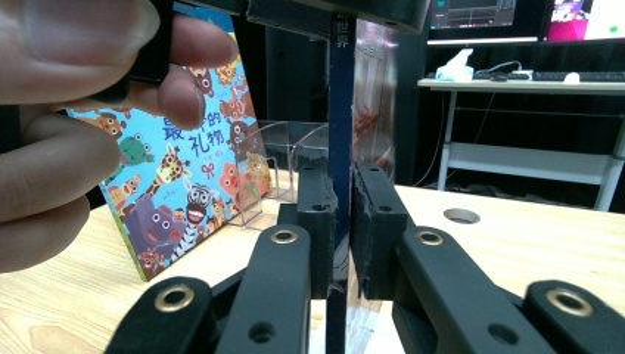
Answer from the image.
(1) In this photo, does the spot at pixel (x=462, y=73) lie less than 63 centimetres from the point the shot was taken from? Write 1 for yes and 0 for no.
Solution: 0
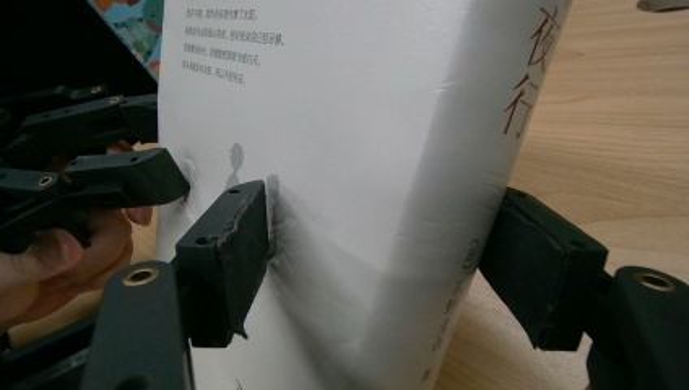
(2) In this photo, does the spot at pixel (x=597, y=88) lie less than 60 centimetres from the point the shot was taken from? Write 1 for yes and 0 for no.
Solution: 1
